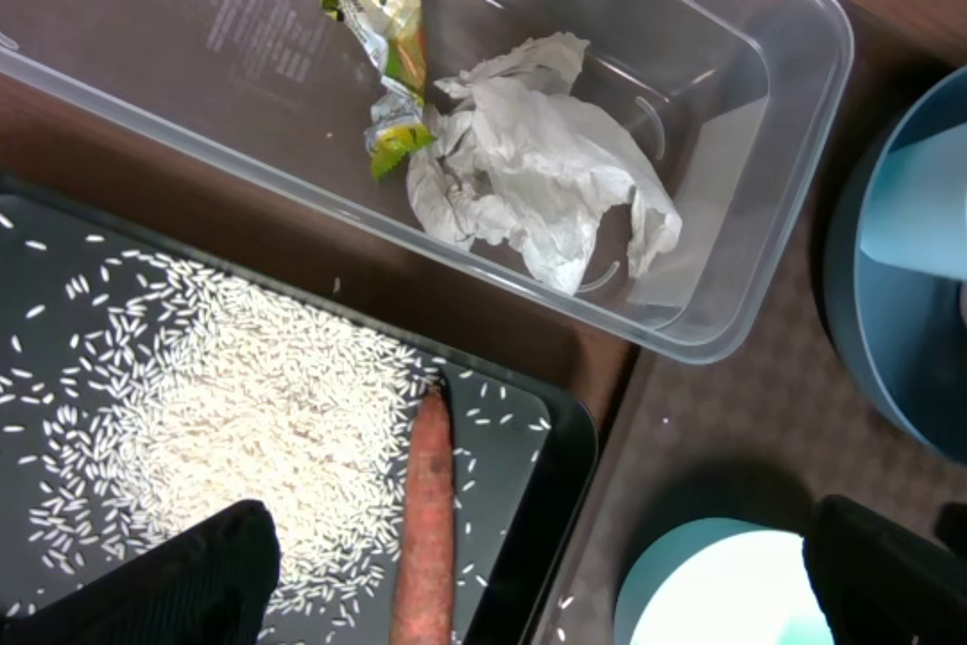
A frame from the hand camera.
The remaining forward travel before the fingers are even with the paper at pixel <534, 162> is 14.7cm.
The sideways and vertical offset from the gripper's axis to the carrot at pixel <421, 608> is 4.8cm to the left and 14.2cm down.
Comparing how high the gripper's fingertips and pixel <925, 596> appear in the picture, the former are higher.
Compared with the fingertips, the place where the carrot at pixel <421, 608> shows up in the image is lower.
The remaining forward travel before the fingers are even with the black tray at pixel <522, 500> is 14.0cm.
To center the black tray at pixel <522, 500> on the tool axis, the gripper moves 0.6cm to the left and 12.4cm down.
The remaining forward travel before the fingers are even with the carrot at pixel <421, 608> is 9.5cm.
